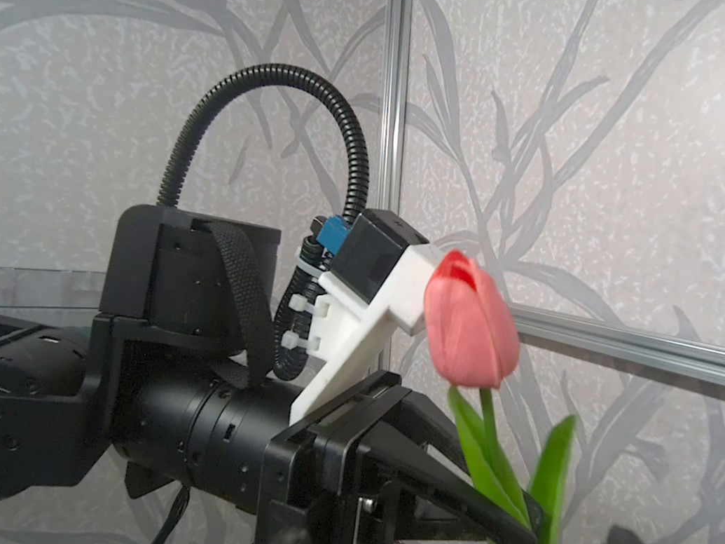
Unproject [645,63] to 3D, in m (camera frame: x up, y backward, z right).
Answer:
(0.219, -0.481, 0.316)

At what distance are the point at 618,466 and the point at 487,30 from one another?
0.589 meters

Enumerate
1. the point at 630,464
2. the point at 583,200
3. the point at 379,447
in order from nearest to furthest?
the point at 379,447 → the point at 630,464 → the point at 583,200

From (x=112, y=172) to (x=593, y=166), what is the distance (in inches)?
23.81

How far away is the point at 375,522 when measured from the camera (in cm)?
19.1

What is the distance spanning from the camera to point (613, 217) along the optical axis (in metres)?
0.512

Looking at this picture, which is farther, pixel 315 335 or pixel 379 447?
pixel 315 335

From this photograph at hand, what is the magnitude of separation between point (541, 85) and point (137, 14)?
525 millimetres

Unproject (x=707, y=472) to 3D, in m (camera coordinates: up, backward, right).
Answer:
(-0.191, -0.421, 0.350)

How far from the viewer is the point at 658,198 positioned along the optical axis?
468mm

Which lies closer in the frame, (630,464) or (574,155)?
(630,464)

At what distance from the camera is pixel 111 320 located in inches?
9.29

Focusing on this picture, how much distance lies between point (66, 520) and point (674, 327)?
777 mm

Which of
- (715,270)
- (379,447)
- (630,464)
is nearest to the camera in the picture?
(379,447)

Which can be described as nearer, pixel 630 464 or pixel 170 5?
pixel 630 464

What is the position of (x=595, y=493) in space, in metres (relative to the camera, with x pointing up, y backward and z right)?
(-0.251, -0.525, 0.282)

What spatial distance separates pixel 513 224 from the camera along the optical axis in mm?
641

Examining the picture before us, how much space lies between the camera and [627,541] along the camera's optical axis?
0.078 meters

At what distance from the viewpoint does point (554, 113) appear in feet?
1.919

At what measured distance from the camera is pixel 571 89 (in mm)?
562

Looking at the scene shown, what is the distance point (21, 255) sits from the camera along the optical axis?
2.096 ft

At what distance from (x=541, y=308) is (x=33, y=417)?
529mm

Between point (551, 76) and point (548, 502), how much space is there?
54.1 centimetres
